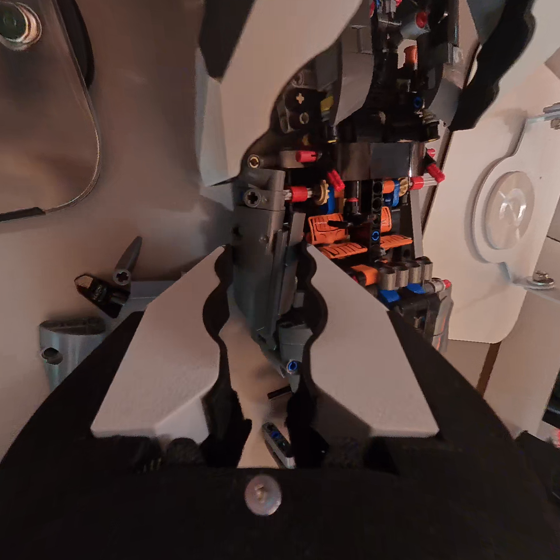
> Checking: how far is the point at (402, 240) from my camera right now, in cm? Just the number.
17.4
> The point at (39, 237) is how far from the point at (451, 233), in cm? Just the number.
26.0
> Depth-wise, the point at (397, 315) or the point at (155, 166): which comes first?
point at (397, 315)
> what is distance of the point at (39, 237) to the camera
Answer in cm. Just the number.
12.5
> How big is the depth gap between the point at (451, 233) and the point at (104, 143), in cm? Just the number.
11.7
